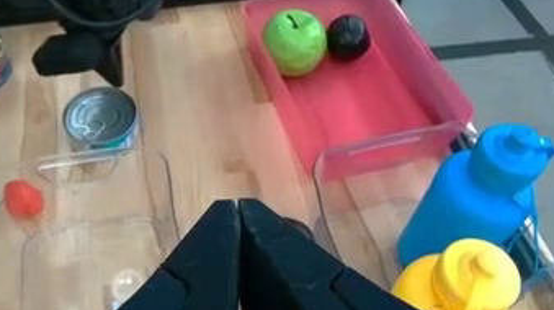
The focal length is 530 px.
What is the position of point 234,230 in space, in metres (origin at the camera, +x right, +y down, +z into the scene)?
(-0.007, 0.013, 0.089)

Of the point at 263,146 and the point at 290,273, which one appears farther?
the point at 263,146

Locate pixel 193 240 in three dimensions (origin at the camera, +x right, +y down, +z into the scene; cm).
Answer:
(-1.3, 1.4, 8.4)

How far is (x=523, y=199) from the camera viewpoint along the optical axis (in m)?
0.44

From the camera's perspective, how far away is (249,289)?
9.2 cm

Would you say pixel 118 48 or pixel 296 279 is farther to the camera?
pixel 118 48

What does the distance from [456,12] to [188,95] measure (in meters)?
1.85

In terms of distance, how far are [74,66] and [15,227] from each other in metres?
0.18

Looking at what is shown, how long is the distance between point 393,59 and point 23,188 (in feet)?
1.57

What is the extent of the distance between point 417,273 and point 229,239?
0.33m

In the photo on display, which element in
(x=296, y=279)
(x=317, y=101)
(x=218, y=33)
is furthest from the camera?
(x=218, y=33)

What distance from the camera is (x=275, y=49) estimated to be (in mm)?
646

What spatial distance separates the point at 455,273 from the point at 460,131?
281mm

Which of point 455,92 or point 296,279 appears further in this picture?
point 455,92

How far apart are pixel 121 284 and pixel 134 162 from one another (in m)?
0.15

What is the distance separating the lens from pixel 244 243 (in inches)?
3.50

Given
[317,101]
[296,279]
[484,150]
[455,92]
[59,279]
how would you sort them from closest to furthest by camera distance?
[296,279] → [484,150] → [59,279] → [455,92] → [317,101]

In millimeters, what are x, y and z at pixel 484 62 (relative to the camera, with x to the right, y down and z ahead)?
(747, -340, 2069)

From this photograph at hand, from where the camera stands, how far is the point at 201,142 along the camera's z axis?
619mm

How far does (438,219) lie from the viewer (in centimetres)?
46.9

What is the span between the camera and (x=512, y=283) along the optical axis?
0.34 m

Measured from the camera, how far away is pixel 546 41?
2.18m

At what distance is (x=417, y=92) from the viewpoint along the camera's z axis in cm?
68.0
